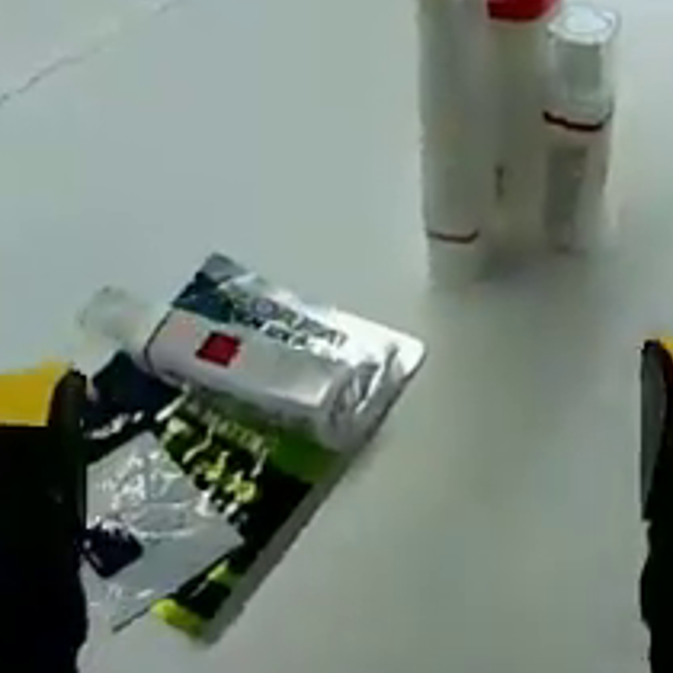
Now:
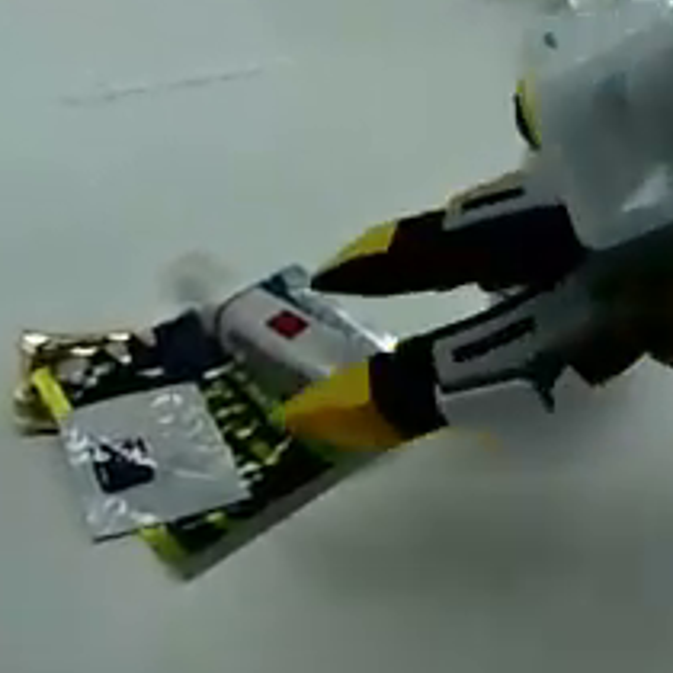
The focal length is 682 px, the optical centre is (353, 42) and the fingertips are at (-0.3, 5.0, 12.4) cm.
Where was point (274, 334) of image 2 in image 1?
[208, 365]
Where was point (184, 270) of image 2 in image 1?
[101, 311]
